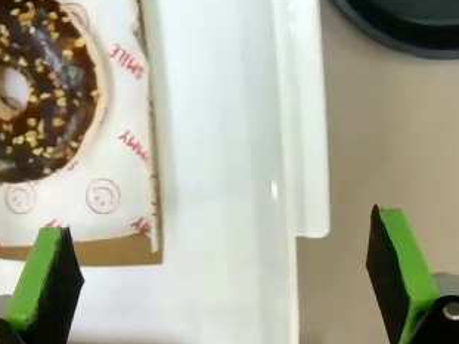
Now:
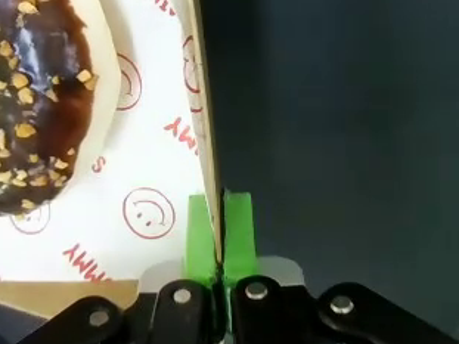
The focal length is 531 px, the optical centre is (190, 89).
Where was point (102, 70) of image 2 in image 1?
moved
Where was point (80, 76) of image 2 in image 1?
moved
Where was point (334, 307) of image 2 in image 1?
on the gripper
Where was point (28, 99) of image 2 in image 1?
moved
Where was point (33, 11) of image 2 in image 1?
moved
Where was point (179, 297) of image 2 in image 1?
on the gripper
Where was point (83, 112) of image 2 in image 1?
moved
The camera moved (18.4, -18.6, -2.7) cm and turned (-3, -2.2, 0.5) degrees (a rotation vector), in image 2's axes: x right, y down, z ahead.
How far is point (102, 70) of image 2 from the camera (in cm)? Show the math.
Match in image 1: it moved, so can't triangulate
Depth ≈ 13.4 cm
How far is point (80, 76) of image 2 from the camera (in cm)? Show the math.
Match in image 1: it moved, so can't triangulate
Depth ≈ 12.9 cm
